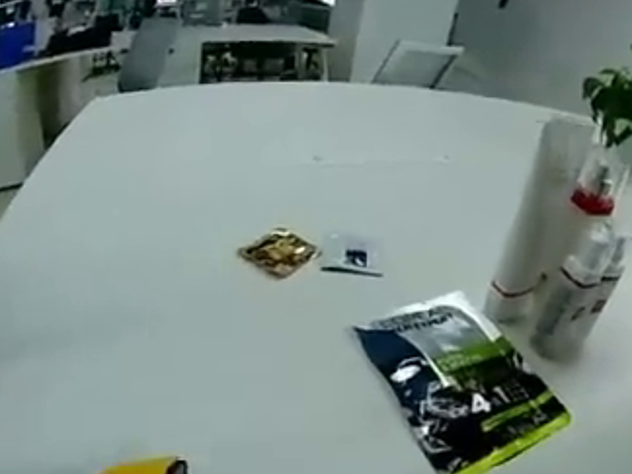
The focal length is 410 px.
### Give me the depth of the spot at pixel (x=203, y=12). Answer in cm. Answer in a sentence.
Relative to the camera, the spot at pixel (x=203, y=12) sits at a depth of 310.7 cm.

### Tell me how far it is between the spot at pixel (x=395, y=188) and the small gold packet near (x=277, y=252). Answer in cm. Answer in a sentence.
A string stretched from the spot at pixel (x=395, y=188) to the small gold packet near (x=277, y=252) would measure 22.4 cm.

### Is the small gold packet near (x=277, y=252) or the white table near (x=157, y=398) the nearer one? Answer in a sentence.
When the small gold packet near (x=277, y=252) and the white table near (x=157, y=398) are compared by distance to the camera, the closer is the white table.

### I'm wondering how far the spot at pixel (x=375, y=158) is from the white table near (x=157, y=398). Answer in cm. Answer in a sentence.
The real-world distance between the white table near (x=157, y=398) and the spot at pixel (x=375, y=158) is approximately 49.9 cm.

